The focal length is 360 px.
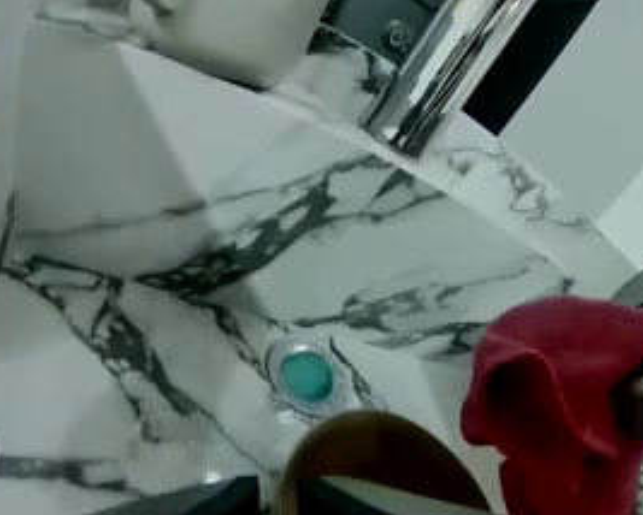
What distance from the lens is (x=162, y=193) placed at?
6.97 inches

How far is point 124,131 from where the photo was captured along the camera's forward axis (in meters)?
0.153

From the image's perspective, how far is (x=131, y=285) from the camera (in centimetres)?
20.5

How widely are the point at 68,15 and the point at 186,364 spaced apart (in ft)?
0.610

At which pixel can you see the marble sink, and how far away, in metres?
(225, 246), 0.204 metres

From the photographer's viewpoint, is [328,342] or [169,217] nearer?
[169,217]

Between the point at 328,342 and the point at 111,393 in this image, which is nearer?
the point at 111,393

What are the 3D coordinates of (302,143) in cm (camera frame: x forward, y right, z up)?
(17.4, -0.9, 5.6)

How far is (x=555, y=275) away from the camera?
0.269 metres

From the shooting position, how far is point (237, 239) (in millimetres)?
202

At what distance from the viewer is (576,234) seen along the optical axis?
29.6 cm

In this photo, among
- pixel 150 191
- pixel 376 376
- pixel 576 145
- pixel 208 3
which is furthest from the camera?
pixel 576 145

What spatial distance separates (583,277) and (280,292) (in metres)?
0.252

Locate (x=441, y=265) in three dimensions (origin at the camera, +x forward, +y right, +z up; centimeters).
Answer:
(24.2, 8.1, -0.5)

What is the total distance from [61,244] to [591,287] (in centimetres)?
38.7

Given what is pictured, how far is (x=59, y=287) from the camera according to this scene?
0.175 meters

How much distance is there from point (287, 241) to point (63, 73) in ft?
0.466

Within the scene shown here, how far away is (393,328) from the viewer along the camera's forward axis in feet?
0.907

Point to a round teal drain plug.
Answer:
(302, 379)

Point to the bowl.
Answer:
(384, 446)
